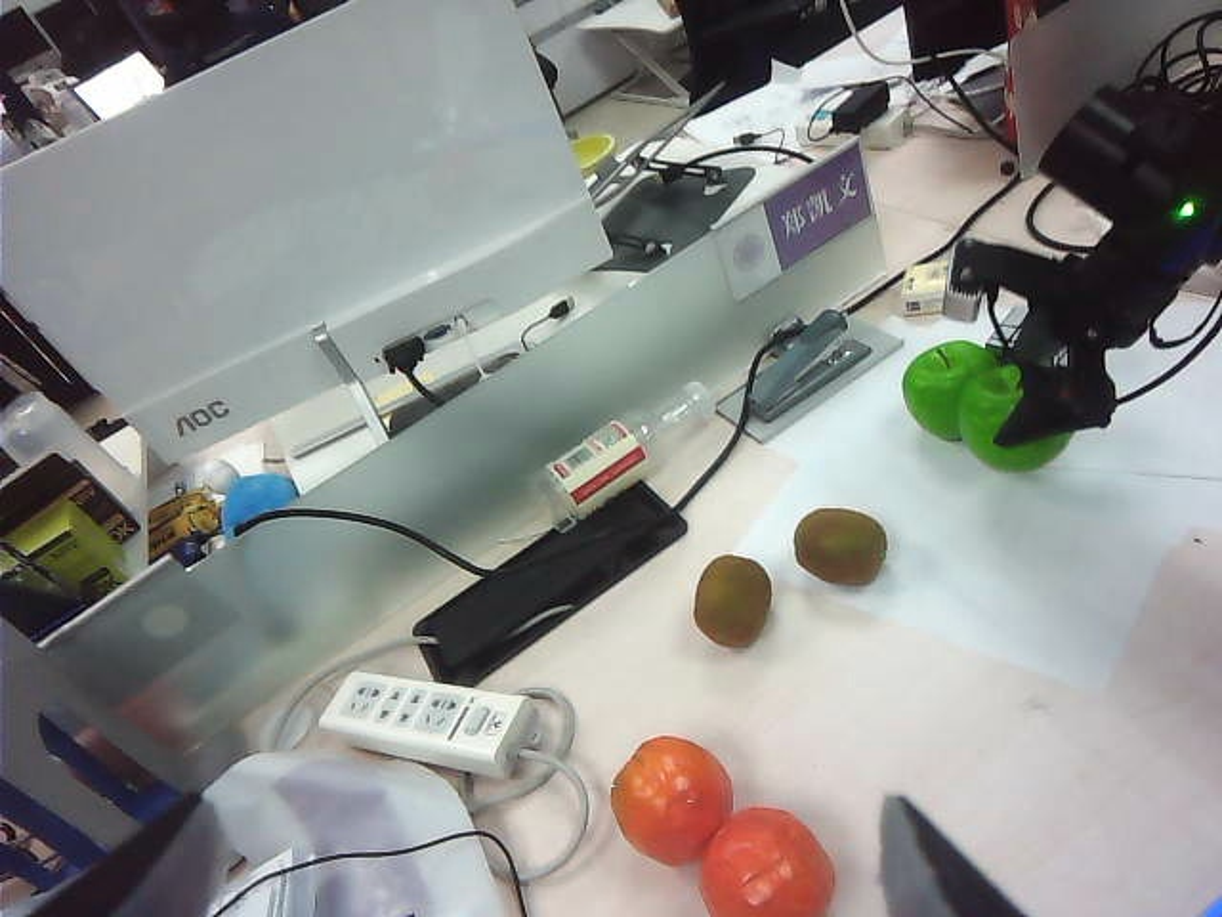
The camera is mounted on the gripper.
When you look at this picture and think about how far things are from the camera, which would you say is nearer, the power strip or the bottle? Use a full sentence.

Of the bottle and the power strip, the one nearer the lens is the power strip.

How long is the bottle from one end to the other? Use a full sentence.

Along its longest axis, the bottle measures 0.196 m.

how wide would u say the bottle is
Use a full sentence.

The bottle is approximately 0.064 m in width.

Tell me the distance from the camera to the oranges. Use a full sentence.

The oranges appear at a camera distance of 0.538 m.

